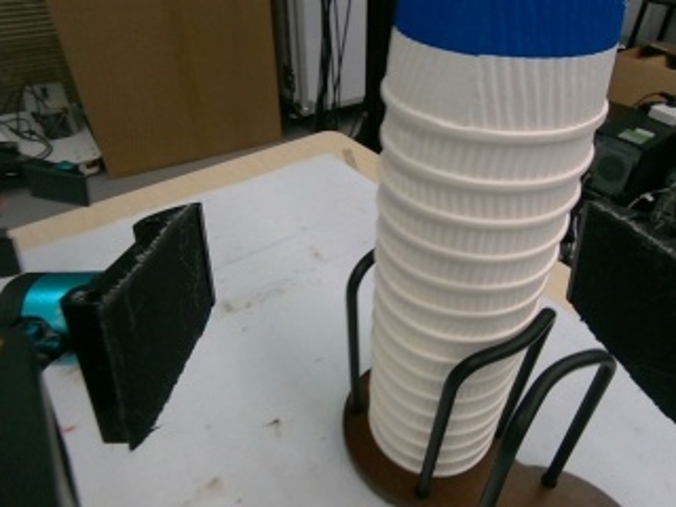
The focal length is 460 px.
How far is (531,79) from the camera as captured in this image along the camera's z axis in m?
0.13

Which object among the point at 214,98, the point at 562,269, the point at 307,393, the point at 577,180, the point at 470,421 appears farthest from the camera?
the point at 214,98

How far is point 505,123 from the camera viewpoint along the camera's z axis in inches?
5.21

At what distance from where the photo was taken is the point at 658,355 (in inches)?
3.15

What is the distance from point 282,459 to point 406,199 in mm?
200

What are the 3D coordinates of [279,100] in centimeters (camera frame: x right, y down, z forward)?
(-26.8, -71.1, 214.0)

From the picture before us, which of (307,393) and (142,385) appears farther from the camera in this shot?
(307,393)

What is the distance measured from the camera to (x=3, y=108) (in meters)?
1.90

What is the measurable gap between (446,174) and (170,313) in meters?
0.10

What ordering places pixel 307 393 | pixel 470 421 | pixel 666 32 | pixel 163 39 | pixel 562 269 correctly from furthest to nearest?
pixel 666 32 > pixel 163 39 > pixel 562 269 > pixel 307 393 > pixel 470 421

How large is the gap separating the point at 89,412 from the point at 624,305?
13.11 inches

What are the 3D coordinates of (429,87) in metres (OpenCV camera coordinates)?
(0.028, -0.050, 0.137)

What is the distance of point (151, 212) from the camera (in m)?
0.51

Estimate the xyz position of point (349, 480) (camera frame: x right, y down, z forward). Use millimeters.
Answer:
(7, 136, 274)

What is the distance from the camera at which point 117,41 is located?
1558mm

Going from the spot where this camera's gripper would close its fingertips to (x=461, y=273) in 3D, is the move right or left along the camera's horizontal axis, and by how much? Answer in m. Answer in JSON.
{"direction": "right", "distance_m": 0.033}

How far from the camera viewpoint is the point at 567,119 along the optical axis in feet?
0.44

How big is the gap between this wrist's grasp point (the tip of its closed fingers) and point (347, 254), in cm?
32.8

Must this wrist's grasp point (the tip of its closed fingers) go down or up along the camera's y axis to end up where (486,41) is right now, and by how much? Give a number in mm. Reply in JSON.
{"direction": "up", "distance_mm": 64}

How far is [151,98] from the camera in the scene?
170.9 centimetres

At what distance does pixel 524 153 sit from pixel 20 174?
1.014ft

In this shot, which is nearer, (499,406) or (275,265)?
(499,406)

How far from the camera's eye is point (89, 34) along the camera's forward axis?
151.4 centimetres

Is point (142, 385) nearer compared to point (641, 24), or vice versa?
point (142, 385)

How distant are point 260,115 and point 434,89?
1906 mm

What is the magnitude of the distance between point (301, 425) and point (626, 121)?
150.7 cm

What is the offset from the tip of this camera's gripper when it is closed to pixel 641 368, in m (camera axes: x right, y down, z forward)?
(0.045, 0.016, -0.027)
